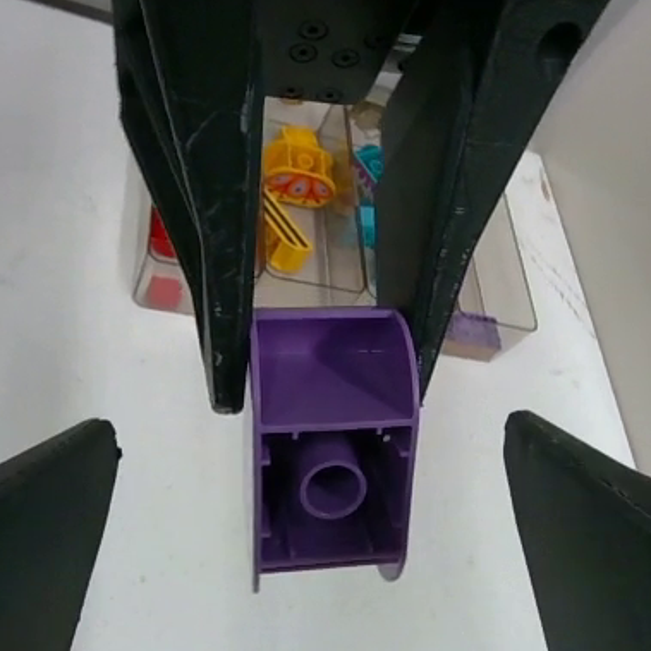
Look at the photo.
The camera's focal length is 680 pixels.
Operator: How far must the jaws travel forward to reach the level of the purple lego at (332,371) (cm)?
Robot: ~0.9 cm
